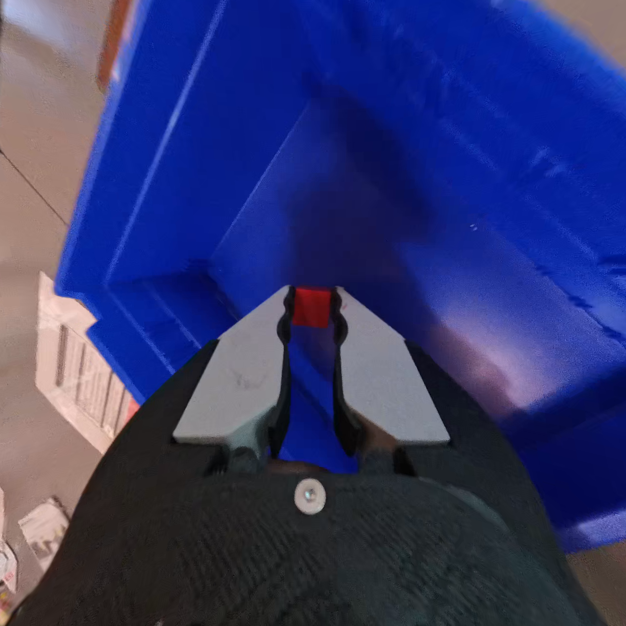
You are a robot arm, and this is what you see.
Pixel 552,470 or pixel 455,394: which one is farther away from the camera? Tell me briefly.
Pixel 552,470 is more distant.
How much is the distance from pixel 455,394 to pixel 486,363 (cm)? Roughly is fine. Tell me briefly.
Straight line: 12 cm.
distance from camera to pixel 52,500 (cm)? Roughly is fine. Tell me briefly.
Estimated at 50 cm.
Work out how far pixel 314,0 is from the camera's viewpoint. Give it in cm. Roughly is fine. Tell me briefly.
The camera is 12 cm from pixel 314,0.
